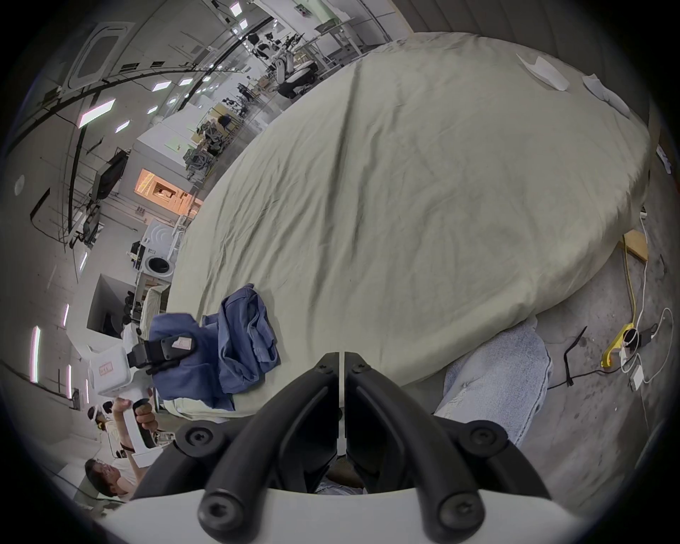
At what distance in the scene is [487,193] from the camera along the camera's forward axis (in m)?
0.165

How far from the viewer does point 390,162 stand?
0.255m

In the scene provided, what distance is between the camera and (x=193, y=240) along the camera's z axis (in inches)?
32.70

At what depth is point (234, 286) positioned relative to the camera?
0.381 m

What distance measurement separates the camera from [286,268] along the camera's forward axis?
30.0 cm

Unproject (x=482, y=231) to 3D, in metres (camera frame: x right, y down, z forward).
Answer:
(0.136, -0.039, 0.159)

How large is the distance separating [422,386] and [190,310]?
0.686 meters

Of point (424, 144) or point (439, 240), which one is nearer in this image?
point (439, 240)

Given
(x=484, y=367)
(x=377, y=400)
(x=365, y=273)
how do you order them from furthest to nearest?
(x=365, y=273)
(x=484, y=367)
(x=377, y=400)

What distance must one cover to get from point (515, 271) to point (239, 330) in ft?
1.138

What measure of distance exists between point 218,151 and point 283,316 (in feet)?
23.700

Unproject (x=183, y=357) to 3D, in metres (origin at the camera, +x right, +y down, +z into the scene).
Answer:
(-0.228, 0.124, 0.218)

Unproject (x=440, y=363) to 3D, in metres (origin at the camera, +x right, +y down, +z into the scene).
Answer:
(0.092, 0.084, 0.159)

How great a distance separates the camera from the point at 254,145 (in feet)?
2.558

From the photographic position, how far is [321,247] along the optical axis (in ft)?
0.887

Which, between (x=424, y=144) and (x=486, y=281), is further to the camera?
(x=424, y=144)

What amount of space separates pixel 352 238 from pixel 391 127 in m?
0.222

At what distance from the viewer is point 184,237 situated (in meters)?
1.096

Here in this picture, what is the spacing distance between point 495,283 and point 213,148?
7.459 m

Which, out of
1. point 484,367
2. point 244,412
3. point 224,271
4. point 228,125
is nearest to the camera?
point 484,367

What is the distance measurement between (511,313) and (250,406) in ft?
1.174

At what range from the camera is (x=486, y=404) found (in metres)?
0.123

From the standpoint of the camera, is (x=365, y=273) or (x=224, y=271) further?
(x=224, y=271)
